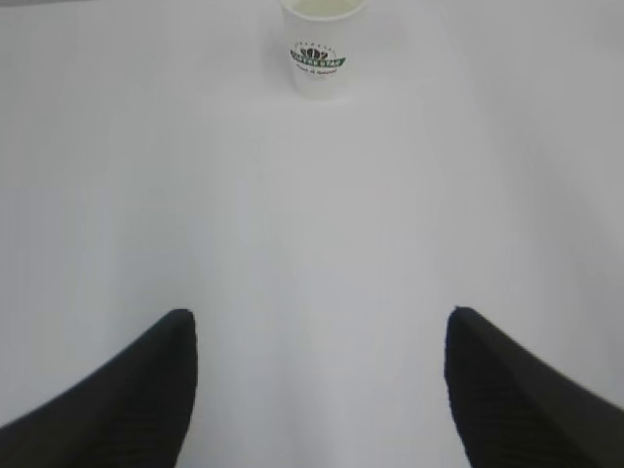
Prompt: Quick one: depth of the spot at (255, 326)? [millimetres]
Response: 386

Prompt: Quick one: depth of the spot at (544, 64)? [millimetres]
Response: 527

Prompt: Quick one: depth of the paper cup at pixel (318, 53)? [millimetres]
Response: 433

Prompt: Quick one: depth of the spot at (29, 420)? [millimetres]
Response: 71

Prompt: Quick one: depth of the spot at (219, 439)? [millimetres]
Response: 346

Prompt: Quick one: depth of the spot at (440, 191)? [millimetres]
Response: 449

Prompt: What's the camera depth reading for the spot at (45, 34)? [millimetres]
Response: 552

